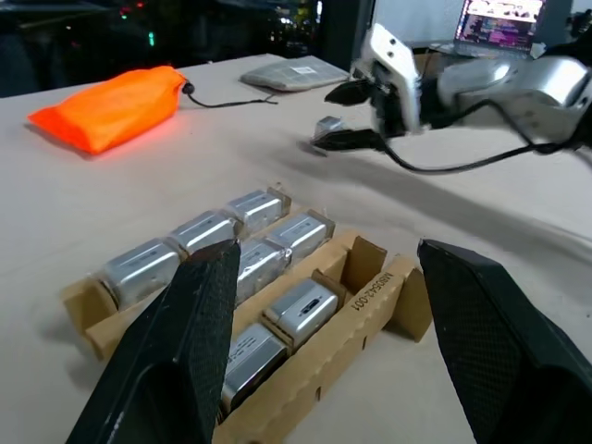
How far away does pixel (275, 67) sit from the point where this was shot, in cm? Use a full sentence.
From the viewpoint of this photo, pixel (275, 67) is 70 centimetres away.

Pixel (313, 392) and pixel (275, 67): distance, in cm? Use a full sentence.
Pixel (313, 392) and pixel (275, 67) sit about 64 centimetres from each other.

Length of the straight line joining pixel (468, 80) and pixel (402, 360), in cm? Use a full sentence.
The Euclidean distance from pixel (468, 80) to pixel (402, 360) measures 25 centimetres.

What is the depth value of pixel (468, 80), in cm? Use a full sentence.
The camera's distance to pixel (468, 80) comes out to 32 centimetres.

